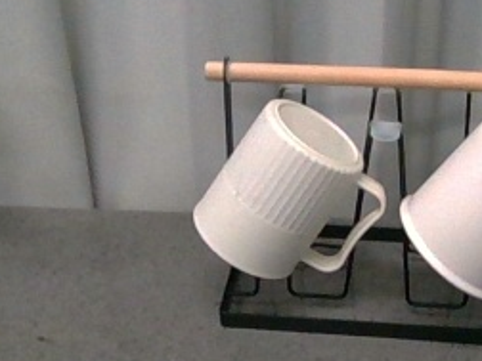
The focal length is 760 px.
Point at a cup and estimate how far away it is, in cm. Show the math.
Position in the image: (293, 167)
Opposite edges: (244, 270), (343, 131)
Size in the image = √((343 - 244)² + (270 - 131)²) = 171 px
Real size ≈ 11.4 cm
Depth = focal length × real size / size in the image = 760 × 11.4 / 171 = 50.7 cm
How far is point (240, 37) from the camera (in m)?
0.62
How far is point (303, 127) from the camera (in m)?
0.50
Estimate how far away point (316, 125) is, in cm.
51.0
